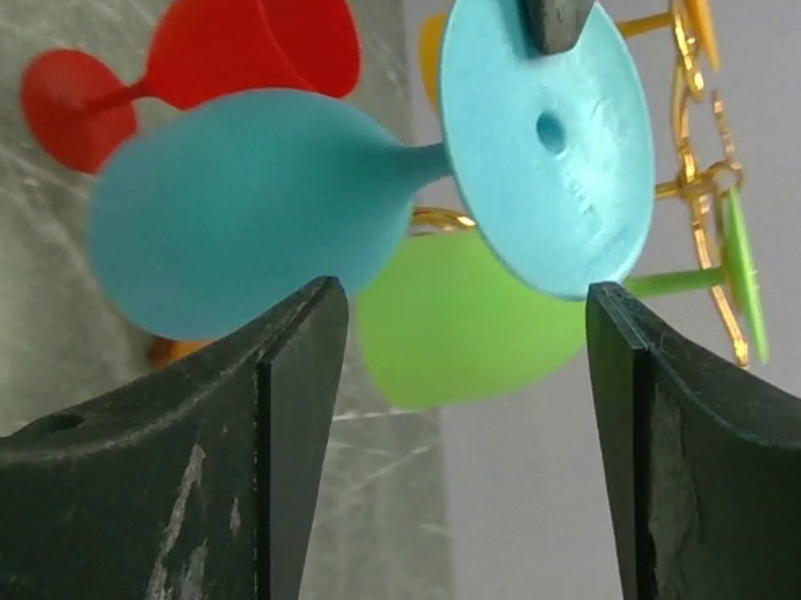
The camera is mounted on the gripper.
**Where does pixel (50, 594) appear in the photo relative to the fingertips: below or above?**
below

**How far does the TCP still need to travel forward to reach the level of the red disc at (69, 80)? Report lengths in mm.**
231

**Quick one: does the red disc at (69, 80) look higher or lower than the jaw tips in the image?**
higher

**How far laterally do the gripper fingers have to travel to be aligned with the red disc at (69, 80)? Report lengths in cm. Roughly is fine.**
24 left

